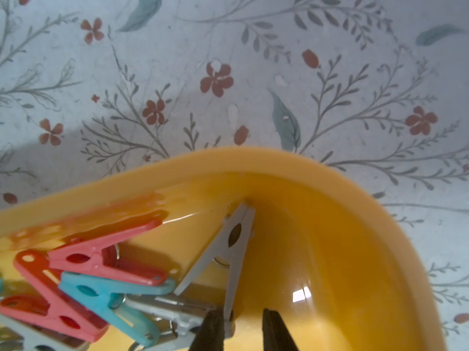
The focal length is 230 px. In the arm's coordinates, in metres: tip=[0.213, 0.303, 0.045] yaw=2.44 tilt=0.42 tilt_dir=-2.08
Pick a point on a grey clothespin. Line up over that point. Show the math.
Grey clothespin: pixel (40, 346)
Going straight down, the gripper lands at: (247, 295)
Error right in the image ≈ -0.106 m
Error up in the image ≈ -0.024 m
Image right, in the arm's axes = (cos(yaw), sin(yaw)) = (cos(2.44), sin(2.44)) = (-0.764, 0.645)
Image up, in the arm's axes = (-sin(yaw), cos(yaw)) = (-0.645, -0.764)
Move = error right × image right + error up × image up = -0.106 × (-0.764, 0.645) + (-0.024) × (-0.645, -0.764) = (0.096, -0.050) m
Target = tip + move = (0.213, 0.303) + (0.096, -0.050) = (0.309, 0.253) m
Distance to move = √(0.096² + (-0.050)²) = 0.108 m
Lined up to begin with (within 0.02 m)? 0.108 ≥ 0.02, so no
